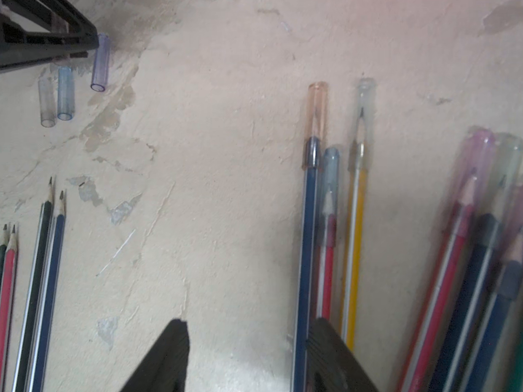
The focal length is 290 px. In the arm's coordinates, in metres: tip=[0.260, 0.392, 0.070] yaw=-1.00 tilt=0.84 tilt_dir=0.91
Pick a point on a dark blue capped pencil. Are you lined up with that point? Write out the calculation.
Dark blue capped pencil: at (306, 234)
Spot straight below the gripper: (287, 319)
Gap right in the picture ≈ 0.013 m
Gap up in the picture ≈ 0.039 m
Picture right, in the arm's axes = (cos(yaw), sin(yaw)) = (cos(-1.00), sin(-1.00)) = (0.540, -0.841)
Picture up, in the arm's axes = (-sin(yaw), cos(yaw)) = (0.841, 0.540)
Move = gap right × picture right + gap up × picture up = 0.013 × (0.540, -0.841) + 0.039 × (0.841, 0.540) = (0.040, 0.010) m
Goal = tip + move = (0.260, 0.392) + (0.040, 0.010) = (0.300, 0.402) m
Distance to move = √(0.040² + 0.010²) = 0.041 m
Lined up (within 0.02 m)? 0.041 ≥ 0.02, so no
